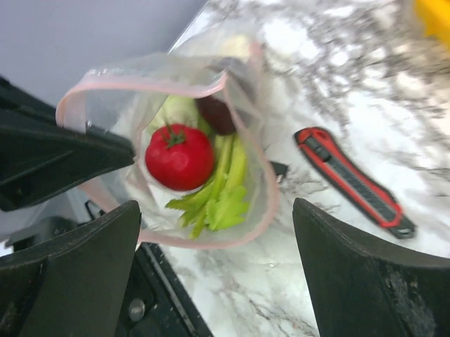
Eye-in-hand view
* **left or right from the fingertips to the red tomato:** left
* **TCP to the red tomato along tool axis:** 12.6 cm
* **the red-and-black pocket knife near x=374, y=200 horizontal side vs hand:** right
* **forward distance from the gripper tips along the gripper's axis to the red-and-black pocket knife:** 7.0 cm
